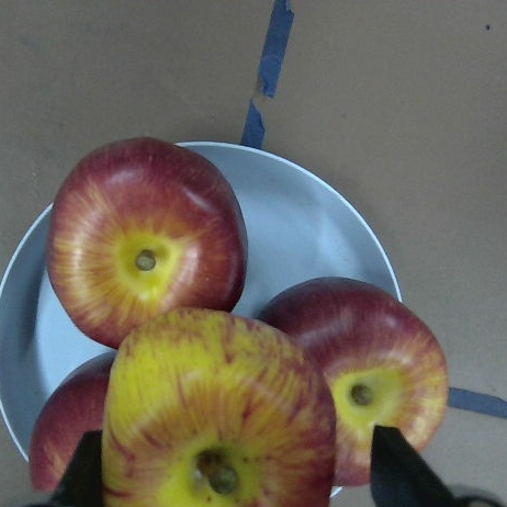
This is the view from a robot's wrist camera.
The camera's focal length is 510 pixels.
Seen from the wrist camera, the silver plate located at column 306, row 235 is offset from the fingertips by 0.04 metres right.
For the TCP to aim directly at the pale red-and-yellow apple located at column 218, row 436, the required in-plane correction is 0.01 metres left and 0.02 metres up.
For the fingertips to be even with the silver plate located at column 306, row 235, the arm must advance 0.08 metres.
